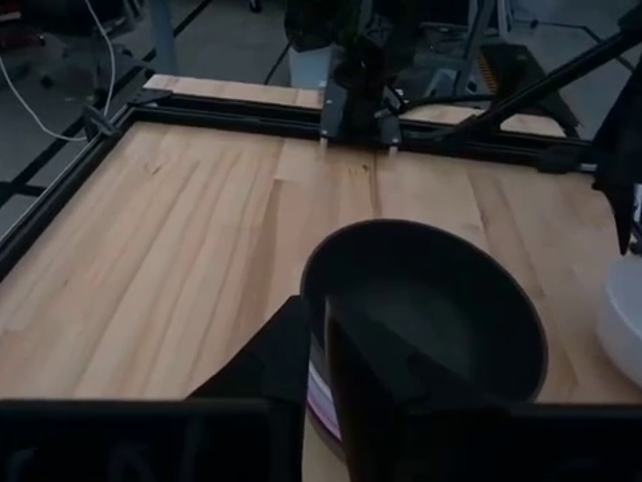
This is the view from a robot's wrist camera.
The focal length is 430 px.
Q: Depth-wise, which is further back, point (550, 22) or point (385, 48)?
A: point (550, 22)
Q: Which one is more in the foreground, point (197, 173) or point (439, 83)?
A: point (197, 173)
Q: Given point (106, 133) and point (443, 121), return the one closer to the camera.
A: point (106, 133)
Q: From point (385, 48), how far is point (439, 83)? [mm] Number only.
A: 2207
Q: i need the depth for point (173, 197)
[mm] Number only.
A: 550
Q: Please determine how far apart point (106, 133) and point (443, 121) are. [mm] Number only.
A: 556
